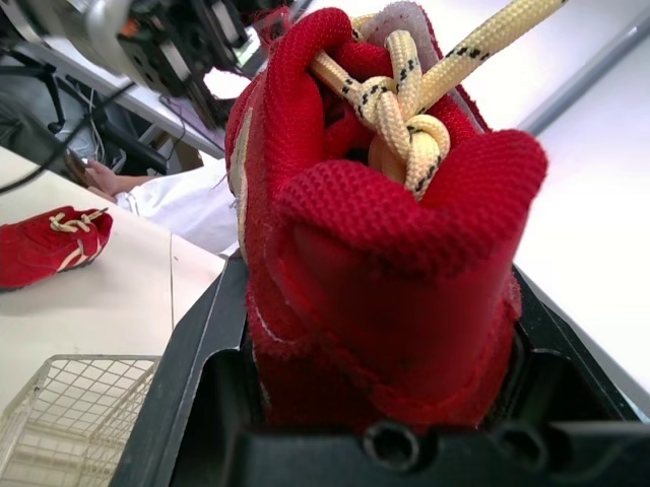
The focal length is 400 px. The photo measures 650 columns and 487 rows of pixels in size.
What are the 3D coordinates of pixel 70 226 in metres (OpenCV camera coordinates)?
(-0.283, -0.014, 0.437)

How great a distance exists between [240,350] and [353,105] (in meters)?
0.04

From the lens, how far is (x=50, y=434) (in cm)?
31.6

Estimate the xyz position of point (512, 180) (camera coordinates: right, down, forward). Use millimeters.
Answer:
(26, -8, 55)

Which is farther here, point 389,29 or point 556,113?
point 556,113

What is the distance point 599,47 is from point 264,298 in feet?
3.59

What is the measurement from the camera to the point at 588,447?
0.05 meters

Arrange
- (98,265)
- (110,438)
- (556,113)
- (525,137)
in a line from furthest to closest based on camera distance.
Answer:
(556,113)
(98,265)
(110,438)
(525,137)

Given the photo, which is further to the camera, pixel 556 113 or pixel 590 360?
pixel 556 113

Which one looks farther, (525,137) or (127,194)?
(127,194)

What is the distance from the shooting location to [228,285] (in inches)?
2.89

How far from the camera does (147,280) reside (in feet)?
1.80

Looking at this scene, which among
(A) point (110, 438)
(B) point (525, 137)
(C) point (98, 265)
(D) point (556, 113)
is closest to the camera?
(B) point (525, 137)

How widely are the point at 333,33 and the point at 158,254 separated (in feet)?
1.99

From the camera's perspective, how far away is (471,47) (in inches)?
2.39

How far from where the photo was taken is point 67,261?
0.44m

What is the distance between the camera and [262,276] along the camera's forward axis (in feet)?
0.20

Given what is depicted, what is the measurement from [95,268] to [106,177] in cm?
50.6

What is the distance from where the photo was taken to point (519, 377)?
6.4 centimetres

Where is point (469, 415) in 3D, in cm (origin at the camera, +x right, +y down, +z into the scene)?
(2.3, 2.8, 6.1)

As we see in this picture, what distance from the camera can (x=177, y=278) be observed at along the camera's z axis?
60.3 cm
